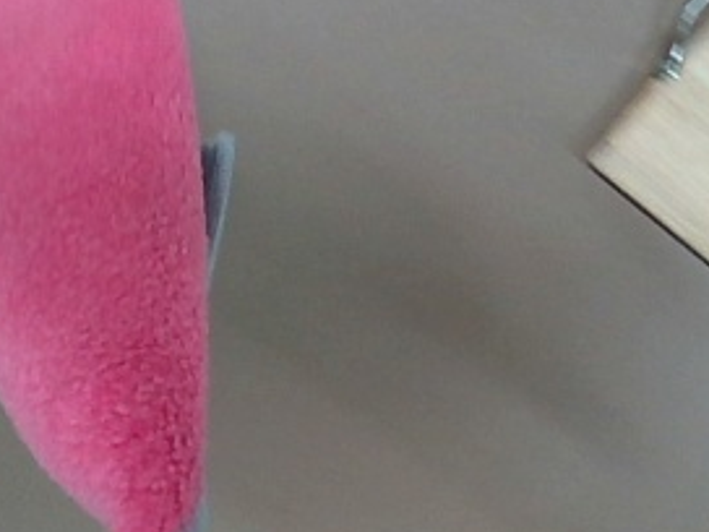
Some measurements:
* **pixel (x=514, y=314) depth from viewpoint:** 64.7 centimeters
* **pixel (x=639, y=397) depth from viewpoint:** 69.9 centimeters
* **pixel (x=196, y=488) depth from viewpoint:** 14.0 centimeters
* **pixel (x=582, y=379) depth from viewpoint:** 68.1 centimeters
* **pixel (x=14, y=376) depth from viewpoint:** 15.0 centimeters
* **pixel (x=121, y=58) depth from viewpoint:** 16.0 centimeters
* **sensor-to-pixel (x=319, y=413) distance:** 63.8 centimeters
